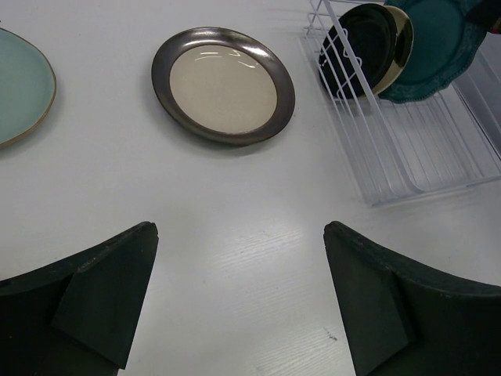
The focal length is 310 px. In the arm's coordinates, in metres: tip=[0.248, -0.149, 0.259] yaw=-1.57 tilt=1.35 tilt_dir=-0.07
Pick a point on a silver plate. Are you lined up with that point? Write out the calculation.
Silver plate: pixel (189, 39)
Where the gripper would land, going straight down: (189, 293)
Offset right in the picture ≈ -0.037 m
Offset up in the picture ≈ 0.376 m
Picture right, in the arm's axes = (cos(yaw), sin(yaw)) = (cos(-1.57), sin(-1.57)) = (0.001, -1.000)
Picture up, in the arm's axes = (-sin(yaw), cos(yaw)) = (1.000, 0.001)
Move = offset right × picture right + offset up × picture up = -0.037 × (0.001, -1.000) + 0.376 × (1.000, 0.001) = (0.376, 0.037) m
New position = tip + move = (0.248, -0.149) + (0.376, 0.037) = (0.624, -0.112) m
Distance to move = √(0.376² + 0.037²) = 0.378 m
Lined up (within 0.02 m)? 0.378 ≥ 0.02, so no
